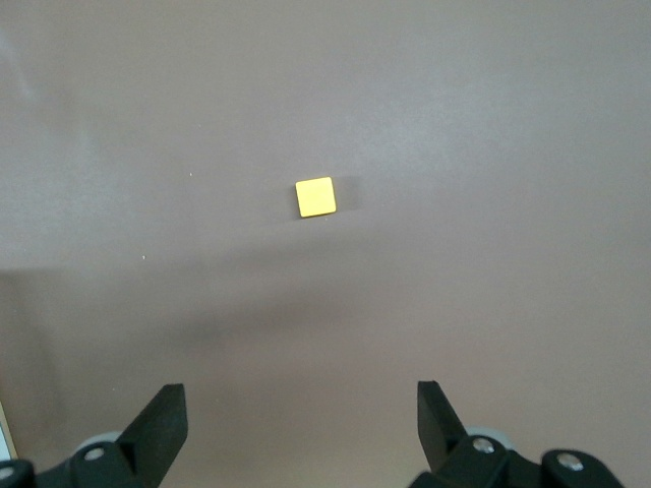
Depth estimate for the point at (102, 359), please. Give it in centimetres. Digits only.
65.5
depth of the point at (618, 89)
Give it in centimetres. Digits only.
55.3
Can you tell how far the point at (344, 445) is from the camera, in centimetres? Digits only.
65.6
